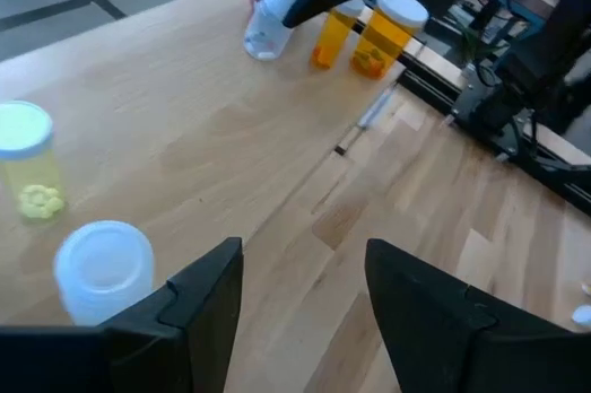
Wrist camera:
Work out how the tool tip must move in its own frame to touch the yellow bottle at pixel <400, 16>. About 0.092 m right, 0.091 m up and 0.242 m forward.
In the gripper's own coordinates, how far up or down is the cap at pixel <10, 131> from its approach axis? For the arm to point straight at the cap at pixel <10, 131>, its up/down shift in the gripper's frame is 0.030 m up.
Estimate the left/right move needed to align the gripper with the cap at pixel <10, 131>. Something like 0.113 m left.
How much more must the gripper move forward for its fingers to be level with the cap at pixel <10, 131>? Still 0.042 m.
